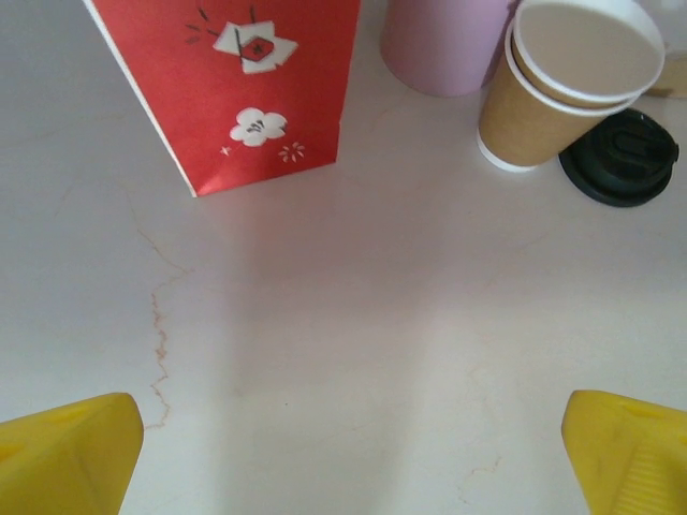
Seen from the wrist camera, should the robot steer its gripper left or right to retreat from the lidless tan paper cup located at (x=526, y=126)?
left
Measuring x from the photo's centre, increasing to the left, is the red-printed paper bag located at (x=239, y=81)'s horizontal error negative or positive?
positive
If I pad the canvas so the black lid located at (x=618, y=163) ends up centred, which side needs the extra padding, right or left?
right
For a person standing where the camera is and facing the same way, which hand, left or right, is nearer to the red-printed paper bag located at (x=239, y=81)?
left
